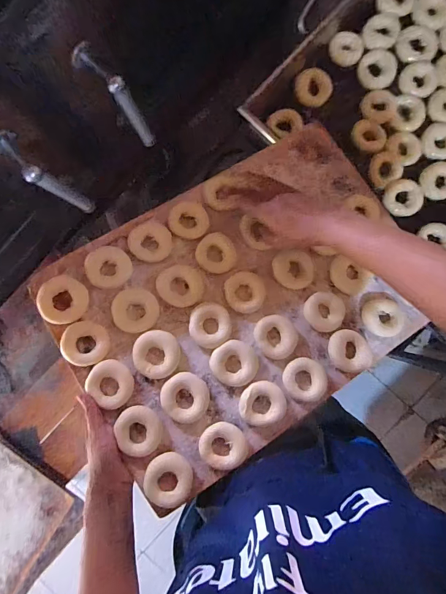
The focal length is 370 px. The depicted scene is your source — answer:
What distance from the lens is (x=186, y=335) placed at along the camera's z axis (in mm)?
601

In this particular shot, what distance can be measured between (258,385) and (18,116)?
56.6cm

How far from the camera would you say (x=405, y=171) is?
0.757 meters

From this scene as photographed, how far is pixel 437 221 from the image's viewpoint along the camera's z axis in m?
0.748

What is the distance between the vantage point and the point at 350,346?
2.014ft

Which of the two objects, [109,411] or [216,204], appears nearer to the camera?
[109,411]

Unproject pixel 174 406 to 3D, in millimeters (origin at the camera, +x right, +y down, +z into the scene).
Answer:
(-74, 168, 565)

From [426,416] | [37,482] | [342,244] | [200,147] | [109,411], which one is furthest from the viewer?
[426,416]

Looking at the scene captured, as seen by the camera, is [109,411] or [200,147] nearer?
[109,411]

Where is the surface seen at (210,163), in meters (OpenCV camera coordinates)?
(-0.040, -0.425, 1.175)

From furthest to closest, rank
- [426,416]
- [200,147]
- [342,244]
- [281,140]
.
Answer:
[426,416]
[200,147]
[281,140]
[342,244]

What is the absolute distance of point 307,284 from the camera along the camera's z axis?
2.085ft

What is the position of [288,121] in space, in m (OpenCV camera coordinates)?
(0.137, -0.364, 0.765)

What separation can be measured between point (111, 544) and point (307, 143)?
719mm

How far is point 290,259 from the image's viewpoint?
2.071 ft

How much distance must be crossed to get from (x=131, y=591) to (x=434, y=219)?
32.14 inches

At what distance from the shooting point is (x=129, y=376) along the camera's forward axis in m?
0.569

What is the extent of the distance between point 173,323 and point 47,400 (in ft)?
1.920

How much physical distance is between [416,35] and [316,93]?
0.228 metres

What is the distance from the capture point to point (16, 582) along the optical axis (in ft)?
2.975

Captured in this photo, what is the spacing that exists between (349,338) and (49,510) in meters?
0.837

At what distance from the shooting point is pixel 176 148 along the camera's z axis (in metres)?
1.085

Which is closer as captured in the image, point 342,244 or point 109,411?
point 342,244
